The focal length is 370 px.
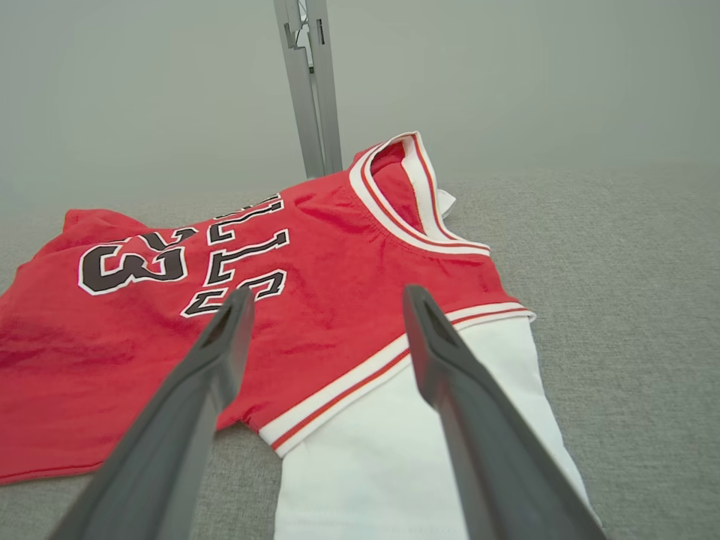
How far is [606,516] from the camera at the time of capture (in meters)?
0.162

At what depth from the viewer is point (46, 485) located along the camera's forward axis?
0.172 m

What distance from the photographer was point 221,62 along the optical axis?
0.602 meters

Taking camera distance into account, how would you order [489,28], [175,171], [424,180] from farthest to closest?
1. [175,171]
2. [489,28]
3. [424,180]

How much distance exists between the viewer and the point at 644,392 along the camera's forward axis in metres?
0.201

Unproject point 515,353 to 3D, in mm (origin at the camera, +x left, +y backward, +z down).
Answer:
(-83, -210, 45)

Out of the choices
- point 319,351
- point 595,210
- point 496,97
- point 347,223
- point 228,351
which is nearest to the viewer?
point 228,351

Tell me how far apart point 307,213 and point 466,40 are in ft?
1.561

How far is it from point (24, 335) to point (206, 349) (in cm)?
22.2

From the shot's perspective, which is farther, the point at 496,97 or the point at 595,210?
the point at 496,97

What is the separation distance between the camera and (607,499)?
0.166m

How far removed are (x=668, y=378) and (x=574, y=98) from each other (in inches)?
22.08

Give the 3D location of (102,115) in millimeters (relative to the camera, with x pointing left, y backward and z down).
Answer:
(508, -663, -307)

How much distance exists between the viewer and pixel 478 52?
0.586 meters

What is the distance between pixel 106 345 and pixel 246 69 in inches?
21.92

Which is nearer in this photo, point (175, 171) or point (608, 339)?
point (608, 339)

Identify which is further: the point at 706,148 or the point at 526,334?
the point at 706,148

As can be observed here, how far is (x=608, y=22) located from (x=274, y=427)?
0.698 metres

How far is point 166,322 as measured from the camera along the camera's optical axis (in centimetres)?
22.5

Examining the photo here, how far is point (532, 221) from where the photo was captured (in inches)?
12.69

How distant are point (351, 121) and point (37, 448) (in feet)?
2.049

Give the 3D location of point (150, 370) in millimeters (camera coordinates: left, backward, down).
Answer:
(126, -208, 61)

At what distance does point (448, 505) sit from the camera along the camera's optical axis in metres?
0.163
